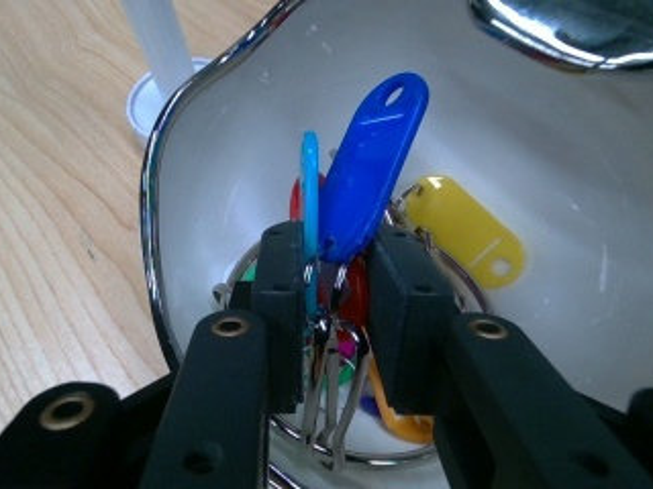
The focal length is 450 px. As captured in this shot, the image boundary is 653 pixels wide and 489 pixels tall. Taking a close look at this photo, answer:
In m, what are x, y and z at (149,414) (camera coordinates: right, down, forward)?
(-0.026, 0.026, 0.065)

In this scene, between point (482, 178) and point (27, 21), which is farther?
point (27, 21)

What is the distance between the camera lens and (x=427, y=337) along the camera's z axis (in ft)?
0.252

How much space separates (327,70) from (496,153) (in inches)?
2.33

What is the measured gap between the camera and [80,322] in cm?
17.9

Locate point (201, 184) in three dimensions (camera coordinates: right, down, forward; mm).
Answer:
(-36, -17, 125)

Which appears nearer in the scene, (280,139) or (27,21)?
(280,139)

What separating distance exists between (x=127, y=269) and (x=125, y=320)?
2.4cm

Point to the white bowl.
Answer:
(641, 253)

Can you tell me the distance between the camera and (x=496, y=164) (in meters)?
0.146

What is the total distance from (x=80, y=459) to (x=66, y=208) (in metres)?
0.190

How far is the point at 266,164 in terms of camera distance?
0.144 metres

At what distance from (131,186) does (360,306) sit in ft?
0.523

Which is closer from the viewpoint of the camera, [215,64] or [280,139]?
[215,64]

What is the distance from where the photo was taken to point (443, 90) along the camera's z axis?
13.7cm

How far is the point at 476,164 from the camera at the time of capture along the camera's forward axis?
14.8 centimetres

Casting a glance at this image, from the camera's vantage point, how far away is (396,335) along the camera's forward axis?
0.078m

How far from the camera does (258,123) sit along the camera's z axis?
135mm
